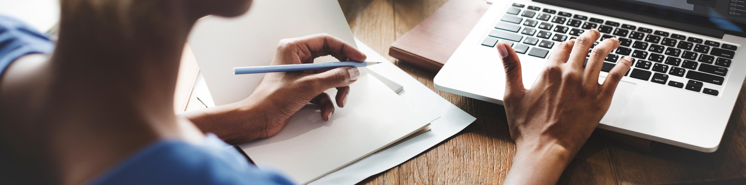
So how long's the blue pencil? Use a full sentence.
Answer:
In the real world, the longest dimension of the blue pencil is about 15.9 centimetres.
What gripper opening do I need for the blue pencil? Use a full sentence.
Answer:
The real width of the blue pencil is roughly 0.7 centimetres.
